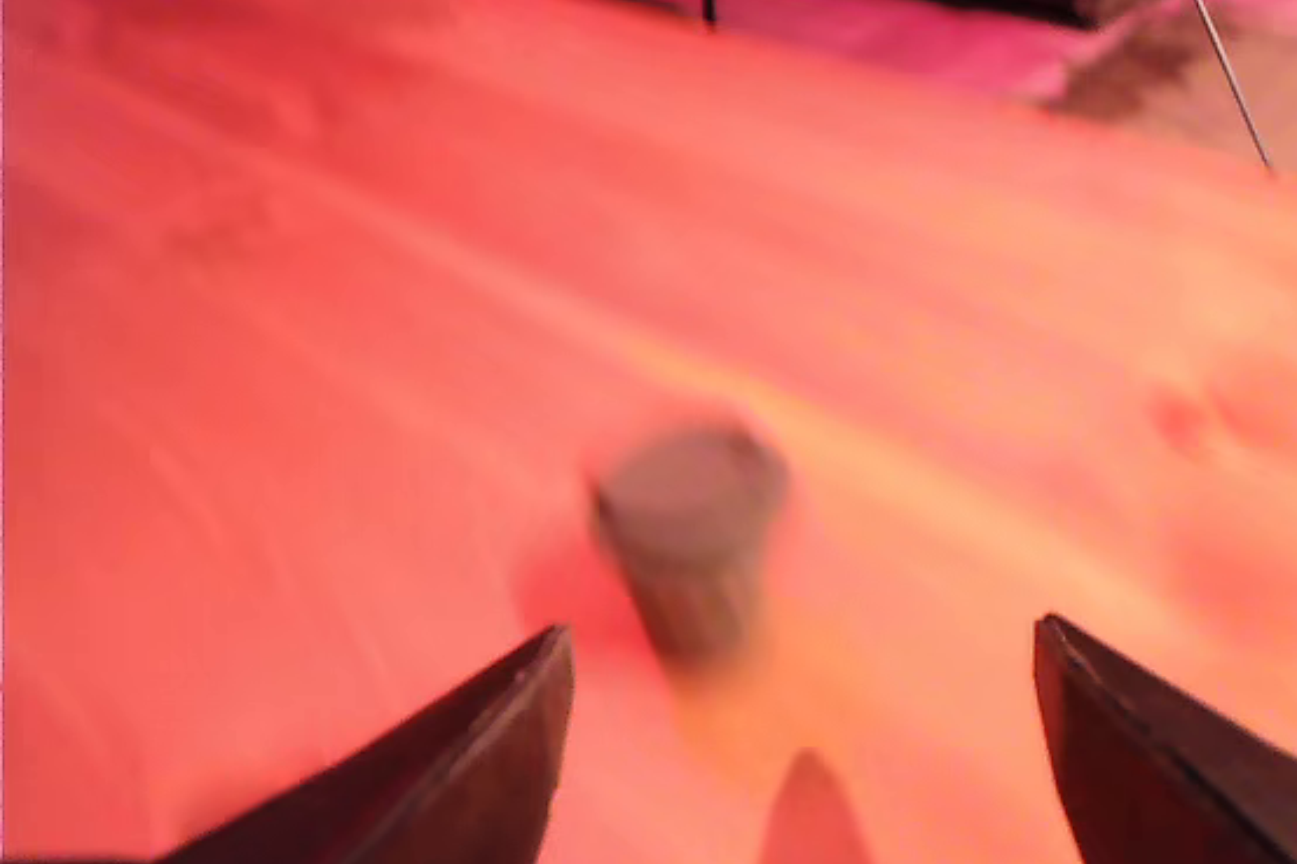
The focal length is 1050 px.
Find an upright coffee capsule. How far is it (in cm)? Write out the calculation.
Location: (689, 535)
Edges: (625, 583), (784, 502)
Size in pixels = √((784 - 625)² + (583 - 502)²) = 178 px
Physical size ≈ 2.9 cm
Depth = focal length · physical size / size in pixels = 1050 · 2.9 / 178 = 17.1 cm
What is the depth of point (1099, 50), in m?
2.32
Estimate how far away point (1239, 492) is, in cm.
22.0
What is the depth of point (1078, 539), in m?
0.21
